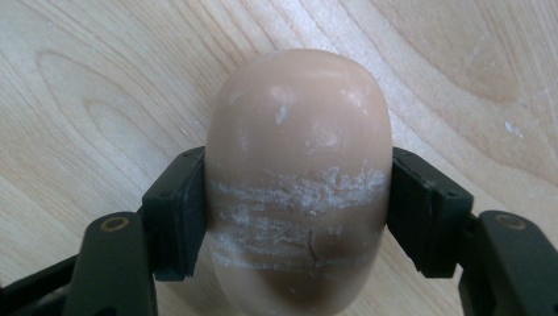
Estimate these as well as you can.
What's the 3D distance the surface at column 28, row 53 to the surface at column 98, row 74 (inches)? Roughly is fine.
1 in
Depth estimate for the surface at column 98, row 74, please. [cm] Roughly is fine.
10 cm
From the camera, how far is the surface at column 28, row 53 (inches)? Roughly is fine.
4 in
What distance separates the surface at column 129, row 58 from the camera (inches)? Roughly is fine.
4 in
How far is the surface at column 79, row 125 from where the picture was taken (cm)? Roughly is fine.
11 cm
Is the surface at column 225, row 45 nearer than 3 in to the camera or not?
no
